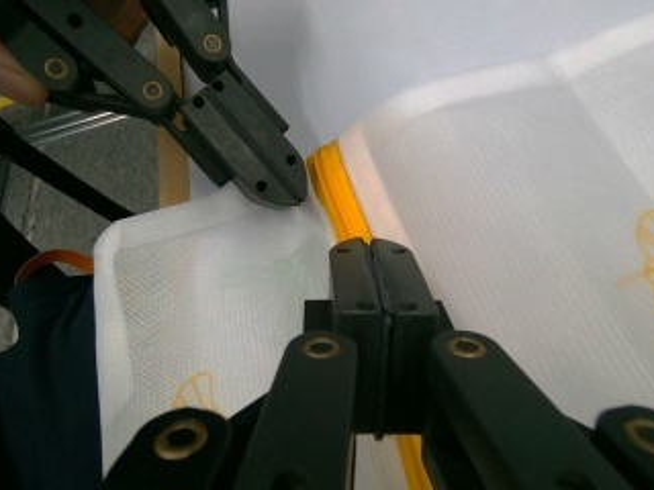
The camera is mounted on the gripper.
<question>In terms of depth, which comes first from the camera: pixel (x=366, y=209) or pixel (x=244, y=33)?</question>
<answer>pixel (x=366, y=209)</answer>
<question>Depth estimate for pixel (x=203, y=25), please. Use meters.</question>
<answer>0.118 m</answer>
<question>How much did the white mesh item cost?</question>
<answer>I can't tell from the photo</answer>
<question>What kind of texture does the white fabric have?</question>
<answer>A fine mesh texture</answer>
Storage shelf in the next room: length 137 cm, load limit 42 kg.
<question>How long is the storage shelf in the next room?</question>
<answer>137 cm</answer>
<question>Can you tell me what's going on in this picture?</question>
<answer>Two dark mechanical grippers are positioned at a yellow-orange strip on a white mesh fabric item lying on a pale surface.</answer>
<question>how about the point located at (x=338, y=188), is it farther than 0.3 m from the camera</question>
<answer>nope</answer>
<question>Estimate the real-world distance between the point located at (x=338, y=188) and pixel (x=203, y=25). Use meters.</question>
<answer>0.057 m</answer>
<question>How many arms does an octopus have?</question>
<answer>Eight</answer>
